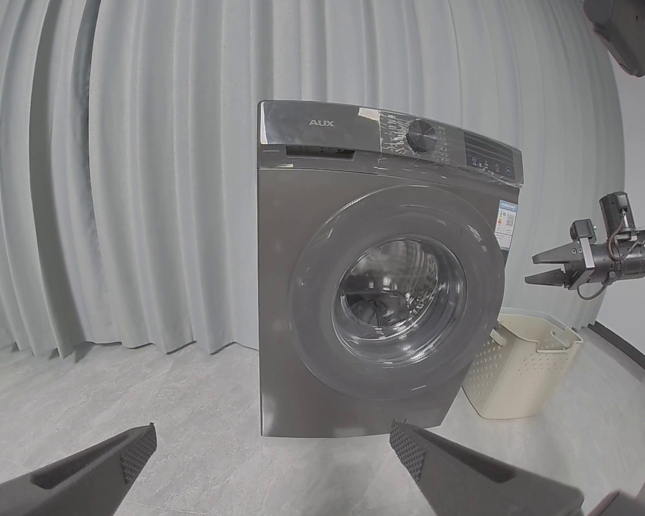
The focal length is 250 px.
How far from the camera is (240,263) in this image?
0.944 metres

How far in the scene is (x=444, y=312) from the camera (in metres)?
0.586

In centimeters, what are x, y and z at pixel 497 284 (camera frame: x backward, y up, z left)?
(-58.4, -5.1, -44.4)

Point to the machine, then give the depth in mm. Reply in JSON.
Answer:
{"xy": [384, 278], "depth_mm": 589}

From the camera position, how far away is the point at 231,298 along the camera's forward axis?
985 millimetres

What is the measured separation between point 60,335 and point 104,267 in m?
0.355

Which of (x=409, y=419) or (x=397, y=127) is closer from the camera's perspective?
(x=397, y=127)

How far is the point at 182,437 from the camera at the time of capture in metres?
0.545

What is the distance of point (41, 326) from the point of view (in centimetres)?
60.9

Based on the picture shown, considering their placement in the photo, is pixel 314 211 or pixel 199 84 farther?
pixel 199 84

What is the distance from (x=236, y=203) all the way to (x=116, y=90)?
2.238 ft

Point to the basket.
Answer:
(524, 361)

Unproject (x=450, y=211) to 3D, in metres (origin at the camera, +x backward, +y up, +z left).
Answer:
(-0.515, 0.101, -0.269)

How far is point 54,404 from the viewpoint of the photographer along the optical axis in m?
0.472

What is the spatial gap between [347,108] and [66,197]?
1.048 metres

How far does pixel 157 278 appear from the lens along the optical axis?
84.3 cm

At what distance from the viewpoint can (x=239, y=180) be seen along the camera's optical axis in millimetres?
877

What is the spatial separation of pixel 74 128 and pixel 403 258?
1.196 meters

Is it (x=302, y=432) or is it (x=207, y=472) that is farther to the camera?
(x=302, y=432)
